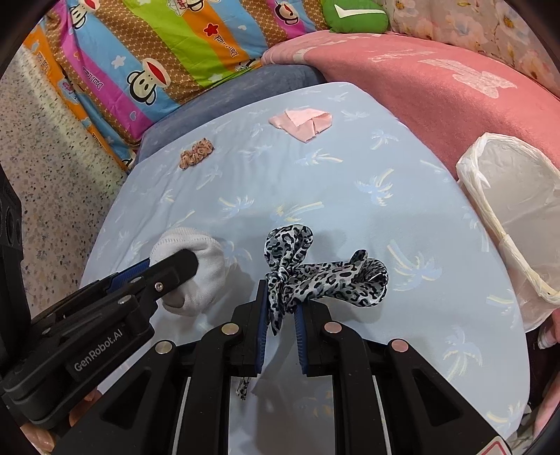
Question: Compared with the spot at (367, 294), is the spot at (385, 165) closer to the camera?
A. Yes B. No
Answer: B.

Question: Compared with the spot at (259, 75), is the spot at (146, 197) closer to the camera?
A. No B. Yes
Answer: B.

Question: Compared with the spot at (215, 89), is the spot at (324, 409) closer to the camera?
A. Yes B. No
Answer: A.

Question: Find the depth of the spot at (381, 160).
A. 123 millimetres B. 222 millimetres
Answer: B.

